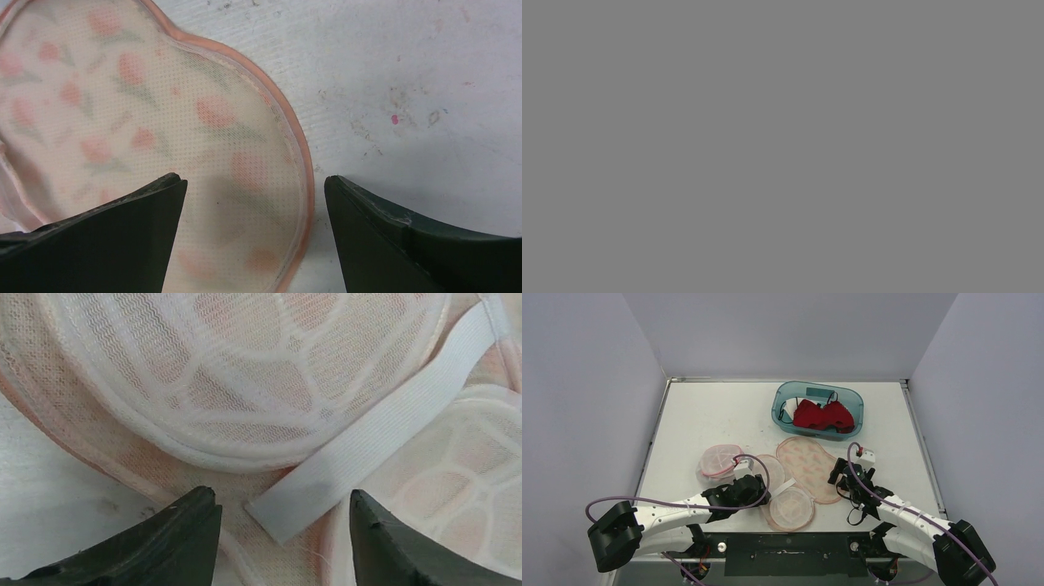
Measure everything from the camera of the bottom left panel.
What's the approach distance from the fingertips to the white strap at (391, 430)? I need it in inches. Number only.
1.8

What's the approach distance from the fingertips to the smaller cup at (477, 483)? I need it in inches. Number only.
1.8

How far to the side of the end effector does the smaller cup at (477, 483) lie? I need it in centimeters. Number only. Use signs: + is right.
+10.2

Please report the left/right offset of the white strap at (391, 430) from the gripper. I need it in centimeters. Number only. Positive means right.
+4.8

